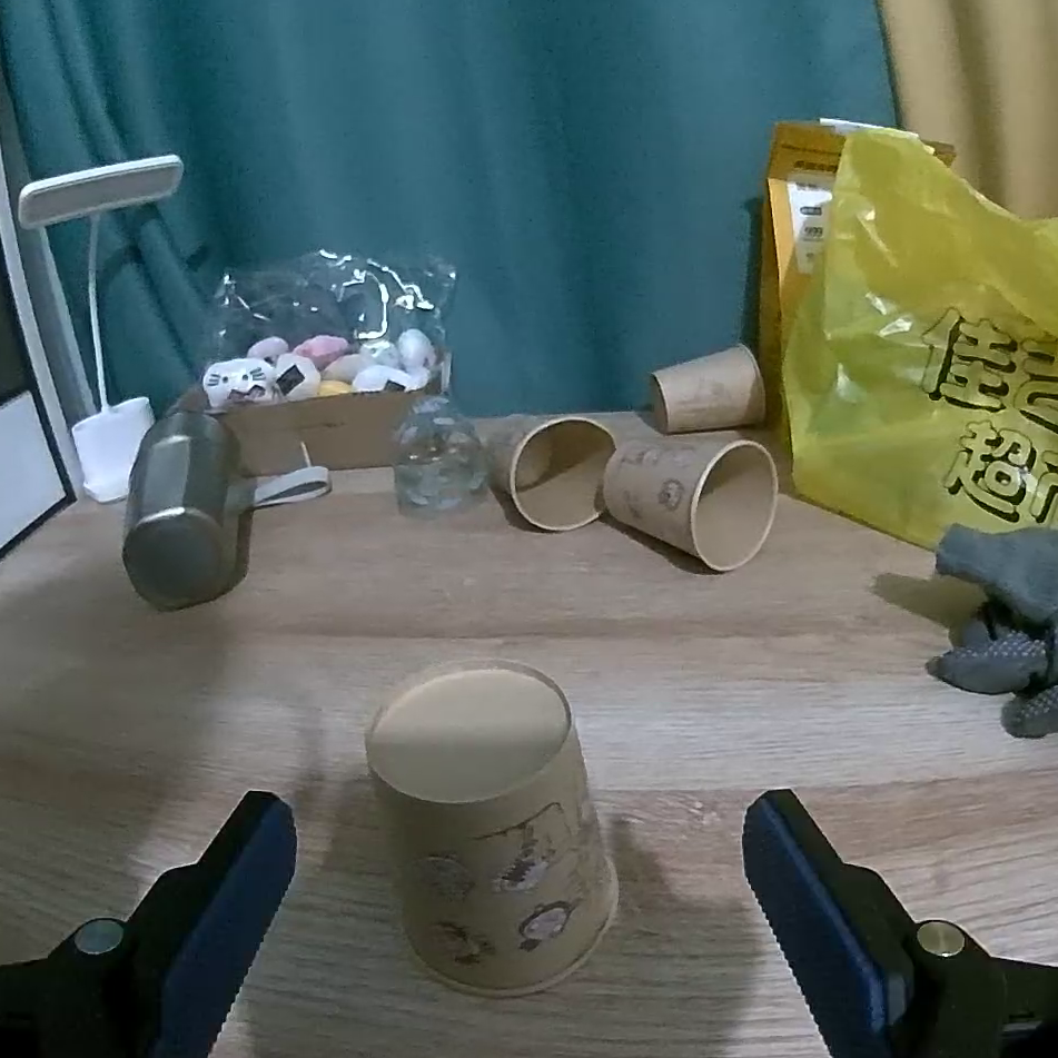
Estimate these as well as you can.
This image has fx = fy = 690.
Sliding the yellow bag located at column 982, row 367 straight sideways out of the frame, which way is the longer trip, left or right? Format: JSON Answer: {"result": "left"}
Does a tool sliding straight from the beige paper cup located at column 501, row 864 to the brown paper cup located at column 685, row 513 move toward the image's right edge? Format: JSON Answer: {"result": "yes"}
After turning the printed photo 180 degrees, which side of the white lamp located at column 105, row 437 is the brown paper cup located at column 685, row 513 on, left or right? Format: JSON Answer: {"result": "left"}
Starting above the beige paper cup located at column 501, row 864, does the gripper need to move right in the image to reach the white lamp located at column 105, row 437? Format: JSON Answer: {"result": "no"}
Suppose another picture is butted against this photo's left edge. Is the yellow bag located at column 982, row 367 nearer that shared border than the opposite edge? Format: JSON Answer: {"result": "no"}
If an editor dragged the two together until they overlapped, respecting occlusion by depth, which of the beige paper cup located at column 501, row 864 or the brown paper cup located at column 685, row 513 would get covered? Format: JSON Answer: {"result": "the brown paper cup"}
